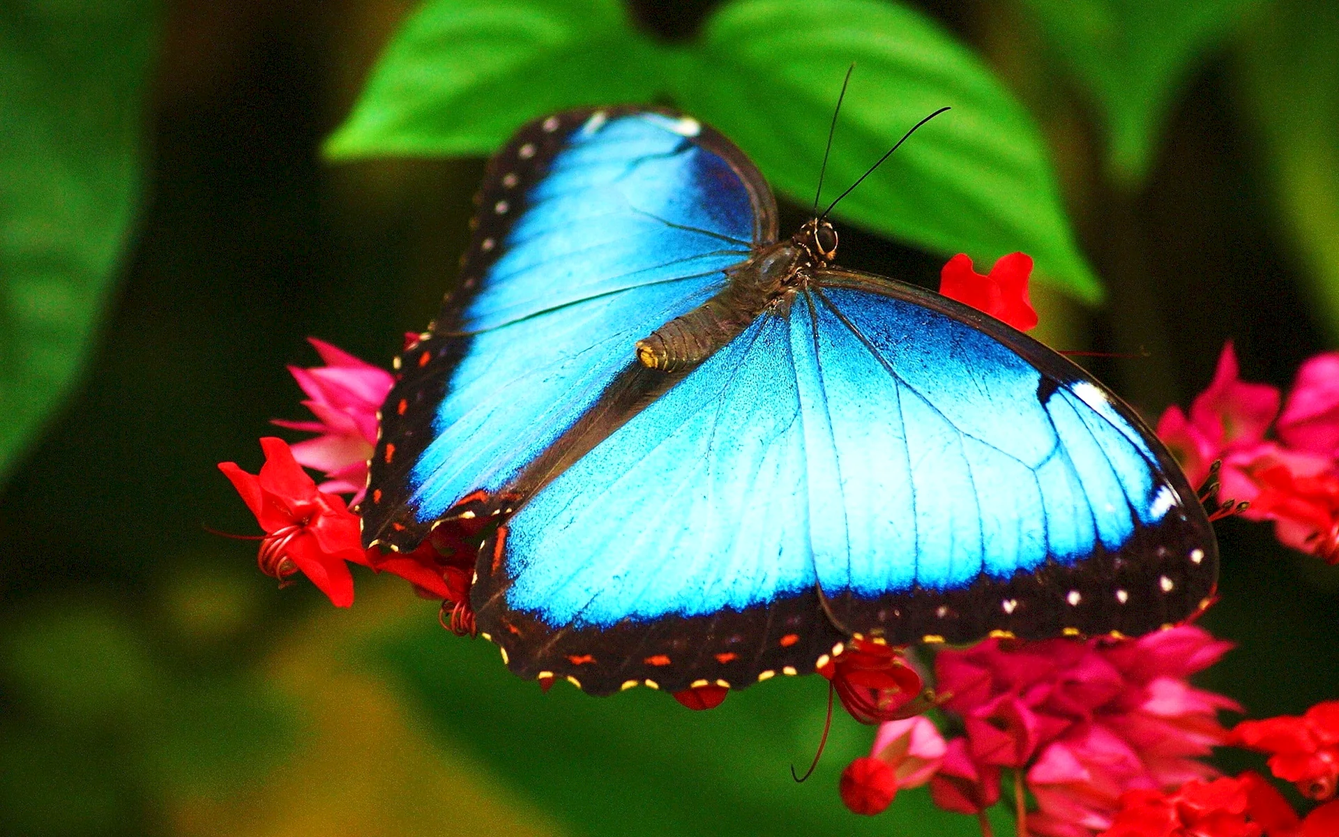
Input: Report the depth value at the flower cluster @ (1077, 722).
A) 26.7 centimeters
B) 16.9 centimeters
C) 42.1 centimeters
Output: A) 26.7 centimeters
